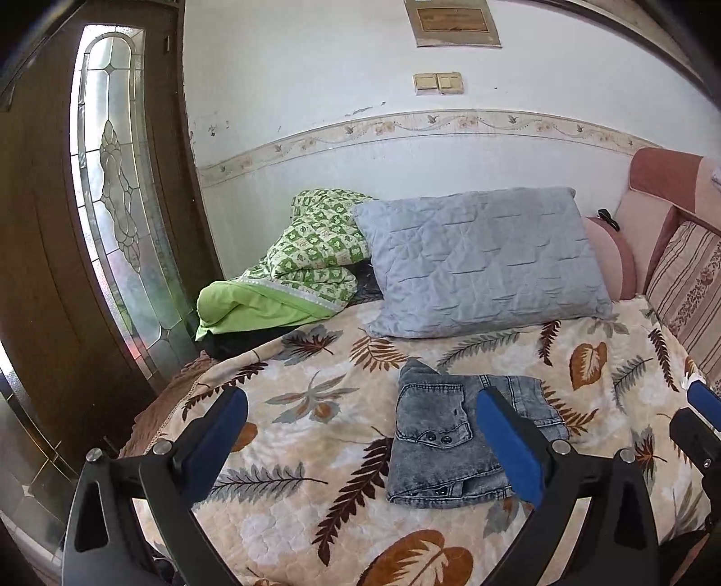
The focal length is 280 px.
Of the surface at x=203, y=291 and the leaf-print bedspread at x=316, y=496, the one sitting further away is the surface at x=203, y=291.
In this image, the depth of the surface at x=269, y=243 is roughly 1155 millimetres.
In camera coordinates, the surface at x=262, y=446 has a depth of 398 millimetres.
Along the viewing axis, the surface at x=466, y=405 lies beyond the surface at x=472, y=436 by 59 millimetres.
